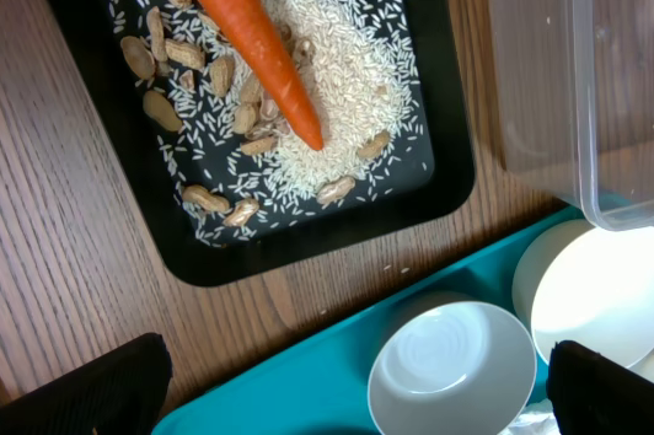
(1) Quick one: gripper-relative move to the teal tray at (298, 396), all three components? Measure in mm. No need to be exact. Tell me briefly.
Solution: The teal tray at (298, 396) is 47 mm to the left, 184 mm down and 139 mm forward.
(2) Quick one: gripper-relative move to the carrot at (240, 10), all three components? Measure in mm. No need to be exact. Tell me briefly.
Solution: The carrot at (240, 10) is 60 mm to the left, 77 mm up and 152 mm forward.
(3) Please report the left/right offset of the black tray at (207, 267) from the gripper. Measure in mm. No need to be exact. Tell me briefly.
Solution: Close to 93 mm to the left.
